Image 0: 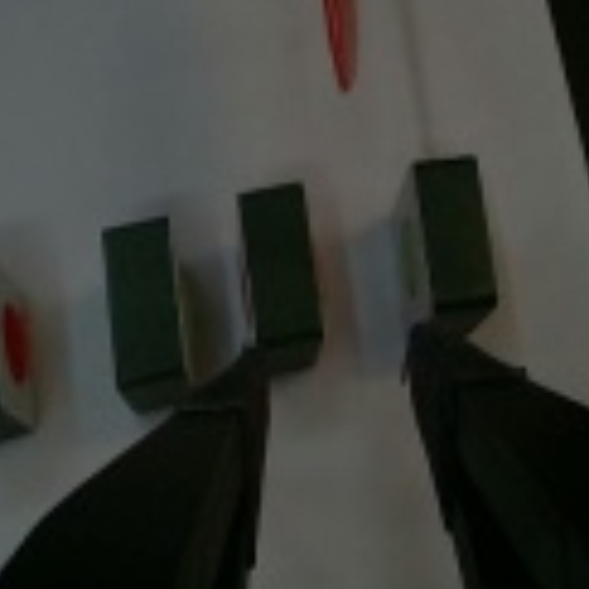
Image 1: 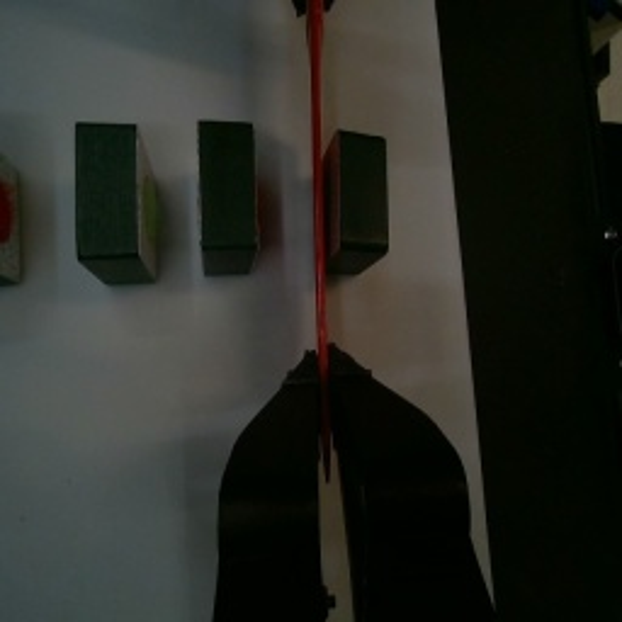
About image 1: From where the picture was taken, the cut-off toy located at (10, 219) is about 13.2 cm away.
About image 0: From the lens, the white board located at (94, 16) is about 25.7 cm away.
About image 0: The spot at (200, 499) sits 8.8 cm from the camera.
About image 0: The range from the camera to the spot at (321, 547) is 22.4 cm.
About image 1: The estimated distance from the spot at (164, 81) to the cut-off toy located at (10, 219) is 7.0 cm.
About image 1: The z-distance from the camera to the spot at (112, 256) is 11.1 cm.
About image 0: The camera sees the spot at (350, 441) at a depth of 23.0 cm.
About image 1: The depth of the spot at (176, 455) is 14.5 cm.
